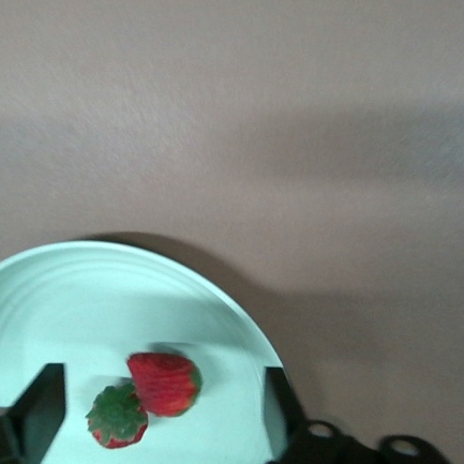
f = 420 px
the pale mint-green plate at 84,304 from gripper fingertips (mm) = 82
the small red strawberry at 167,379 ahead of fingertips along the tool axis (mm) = 39
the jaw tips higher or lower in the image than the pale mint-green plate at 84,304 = lower
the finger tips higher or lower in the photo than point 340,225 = lower
